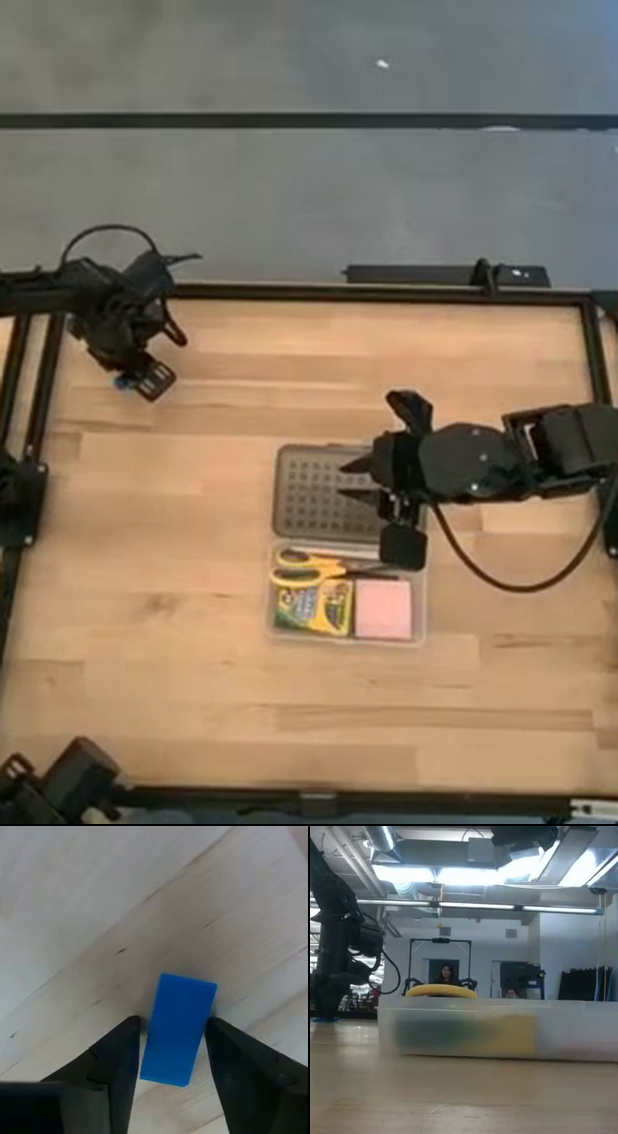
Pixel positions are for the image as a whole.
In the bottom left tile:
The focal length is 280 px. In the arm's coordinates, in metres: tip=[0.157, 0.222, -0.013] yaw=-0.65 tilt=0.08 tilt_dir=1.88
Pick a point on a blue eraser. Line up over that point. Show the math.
Blue eraser: at (179, 1029)
Where the gripper would land: (175, 1031)
Error right in the image ~ 0.001 m
Error up in the image ~ 0.006 m
Image right, in the arm's axes = (cos(yaw), sin(yaw)) = (cos(-0.65), sin(-0.65)) = (0.796, -0.605)
Image up, in the arm's axes = (-sin(yaw), cos(yaw)) = (0.605, 0.796)
Move = error right * image right + error up * image up = 0.001 * (0.796, -0.605) + 0.006 * (0.605, 0.796) = (0.004, 0.004) m
New position = tip + move = (0.157, 0.222) + (0.004, 0.004) = (0.161, 0.226) m
Length of the move = sqrt(0.004**2 + 0.004**2) = 0.006 m
Lined up before the move (within 0.02 m)? 0.006 < 0.02, so yes
